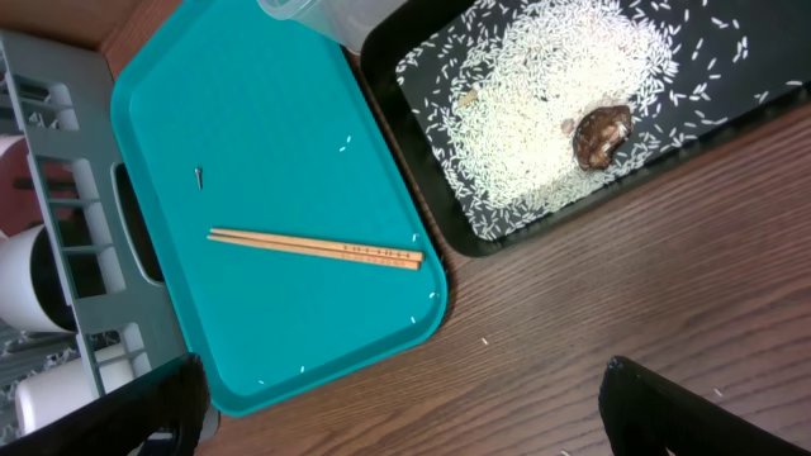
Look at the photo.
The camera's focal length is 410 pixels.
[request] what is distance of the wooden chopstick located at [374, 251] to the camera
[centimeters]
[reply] ~35 cm.
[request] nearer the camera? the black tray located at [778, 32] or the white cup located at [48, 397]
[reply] The black tray.
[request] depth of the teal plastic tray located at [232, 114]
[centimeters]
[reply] ~42 cm.
